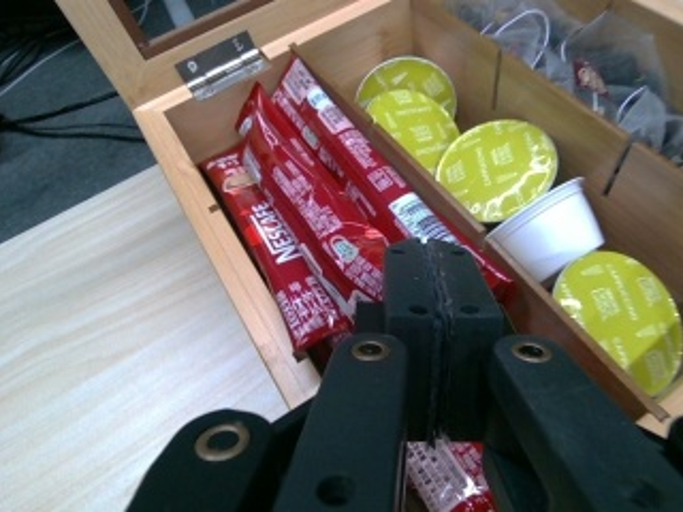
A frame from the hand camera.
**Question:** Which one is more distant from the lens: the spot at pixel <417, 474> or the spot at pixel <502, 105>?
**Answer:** the spot at pixel <502, 105>

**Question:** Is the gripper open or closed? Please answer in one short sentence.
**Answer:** The gripper is closed.

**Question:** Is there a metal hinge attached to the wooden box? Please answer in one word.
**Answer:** Yes.

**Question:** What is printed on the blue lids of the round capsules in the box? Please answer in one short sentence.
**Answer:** The lids of the round capsules are yellow-green rather than blue, and they bear a pattern of pale printed markings.

